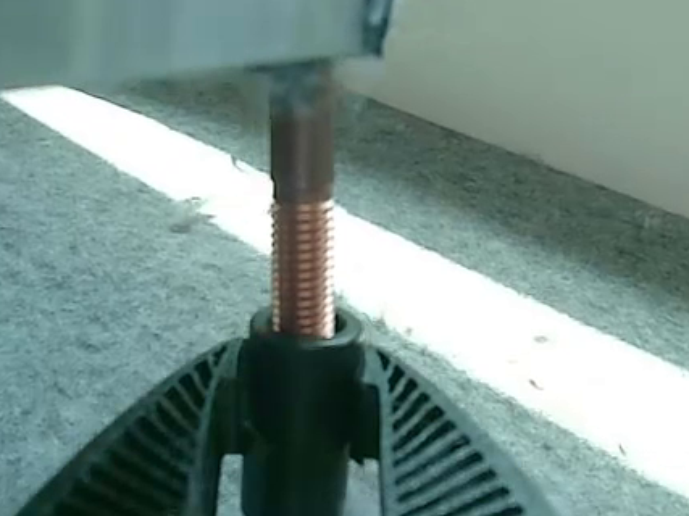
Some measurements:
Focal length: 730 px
**Question:** How far apart, point to point, are the spot at pixel x=660, y=342 and the spot at pixel x=609, y=313, in centimetres? Roughly is fine. Number only.
**Answer:** 3

**Question:** Find the distance between the spot at pixel x=184, y=134 and the camera. Report lengths in centimetres. Roughly is fine. Number only.
**Answer:** 46

**Question:** From the spot at pixel x=667, y=187, how far is the spot at pixel x=520, y=492, in centimetres? Roughly is fine. Number only.
**Answer:** 41

**Question:** Checking: how far is the spot at pixel x=668, y=434 from the spot at pixel x=184, y=134, in centimetres? Roughly is fine. Number only.
**Answer:** 32

**Question:** What's the camera-distance offset of the spot at pixel x=667, y=187 beyond the spot at pixel x=668, y=434, in centimetres? Roughly is fine. Number only.
**Answer:** 15

**Question:** Of the two, the spot at pixel x=660, y=342 and the spot at pixel x=520, y=492, which one is farther back?
**Answer:** spot at pixel x=660, y=342

